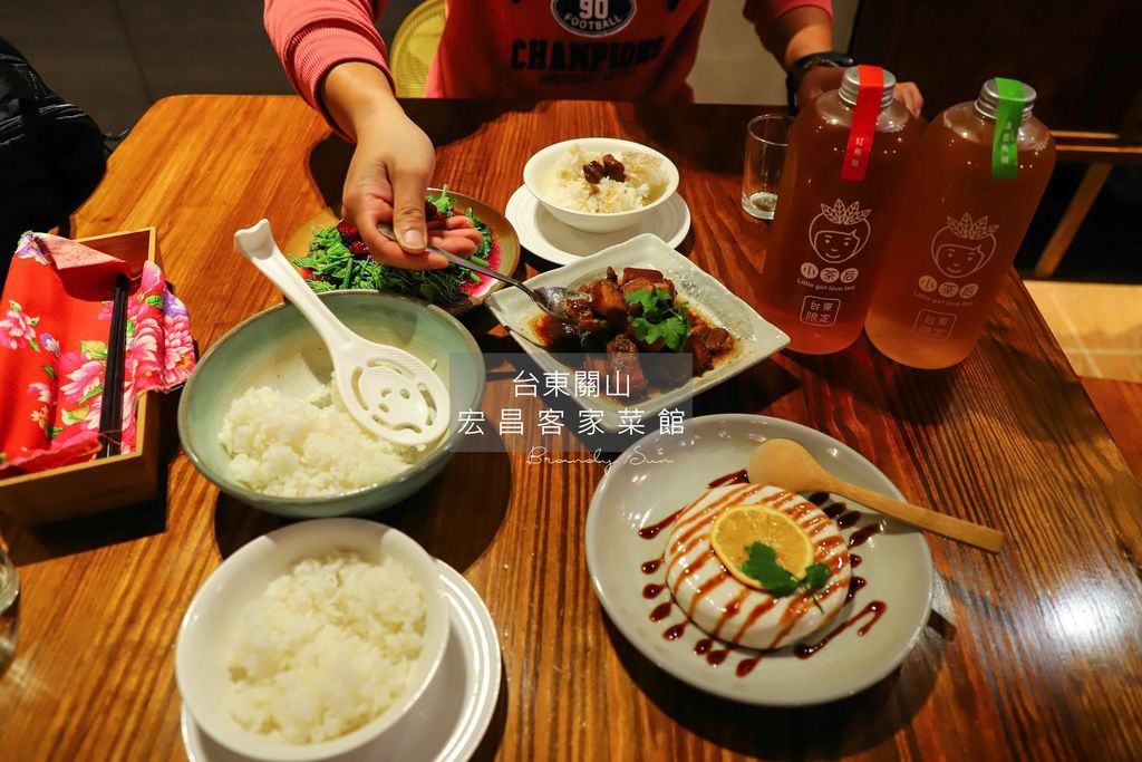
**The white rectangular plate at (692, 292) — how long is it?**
228 mm

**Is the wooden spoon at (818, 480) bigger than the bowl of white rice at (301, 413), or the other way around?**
the bowl of white rice

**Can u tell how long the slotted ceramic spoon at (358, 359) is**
190 mm

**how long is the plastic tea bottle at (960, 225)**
193 mm

